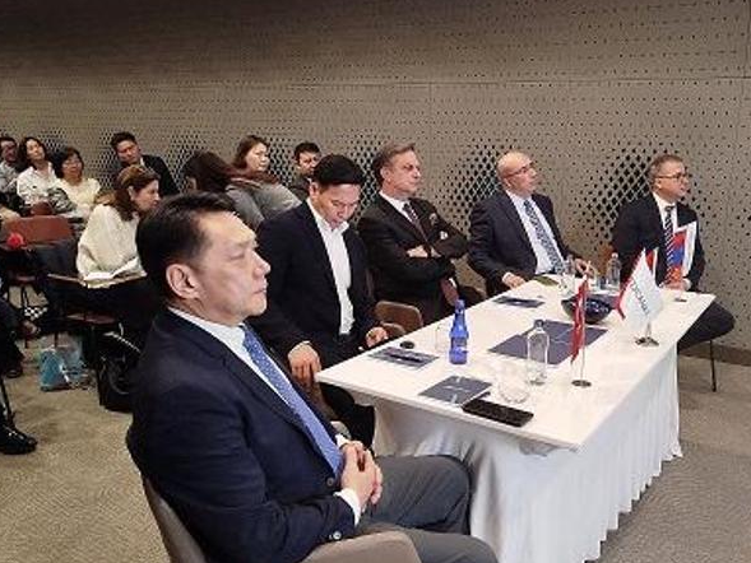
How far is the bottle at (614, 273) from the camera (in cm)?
292.6
